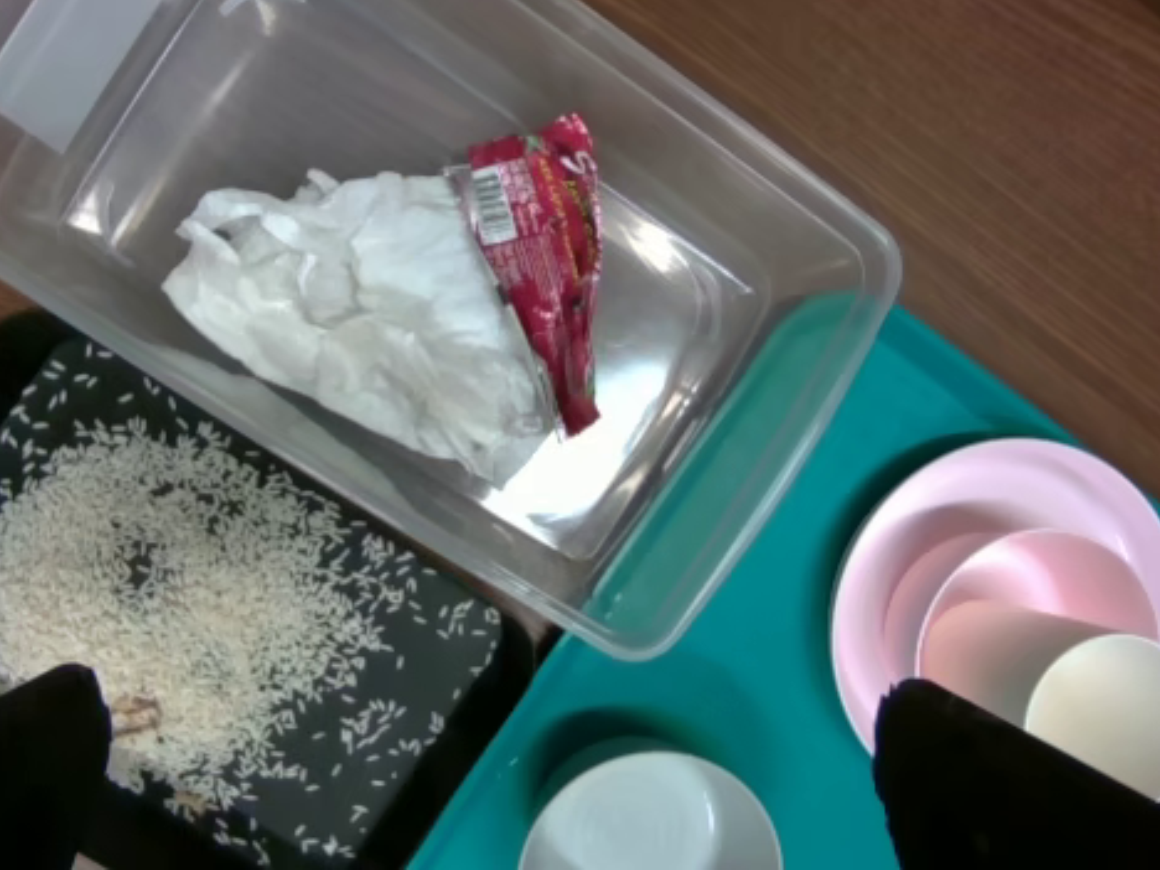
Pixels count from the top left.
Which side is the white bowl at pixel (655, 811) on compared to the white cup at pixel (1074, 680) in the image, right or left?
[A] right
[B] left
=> [B]
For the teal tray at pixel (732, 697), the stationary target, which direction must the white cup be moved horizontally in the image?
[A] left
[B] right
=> [A]
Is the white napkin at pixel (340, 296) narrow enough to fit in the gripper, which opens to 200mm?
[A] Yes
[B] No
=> [A]
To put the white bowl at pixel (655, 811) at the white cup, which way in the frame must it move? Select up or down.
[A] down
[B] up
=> [B]
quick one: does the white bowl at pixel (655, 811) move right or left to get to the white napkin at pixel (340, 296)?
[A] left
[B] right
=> [A]
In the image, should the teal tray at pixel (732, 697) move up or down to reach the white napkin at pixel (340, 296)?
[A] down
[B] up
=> [B]
